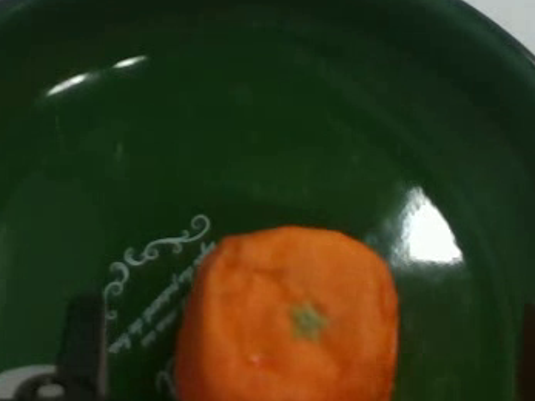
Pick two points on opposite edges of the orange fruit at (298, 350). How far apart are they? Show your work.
Real size ~ 5.3 cm
Edges: (178, 338), (397, 361)
Size in the image = sqrt((397 - 178)**2 + (361 - 338)**2) = 220 px
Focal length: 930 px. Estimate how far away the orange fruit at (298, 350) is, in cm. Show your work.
Depth = focal length * real size / size in the image = 930 * 5.3 / 220 = 22.4 cm
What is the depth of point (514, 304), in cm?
25.6
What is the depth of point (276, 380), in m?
0.211
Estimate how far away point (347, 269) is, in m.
0.219
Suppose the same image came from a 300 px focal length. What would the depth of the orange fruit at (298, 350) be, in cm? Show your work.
Depth = focal length * real size / size in the image = 300 * 5.3 / 220 = 7.2 cm
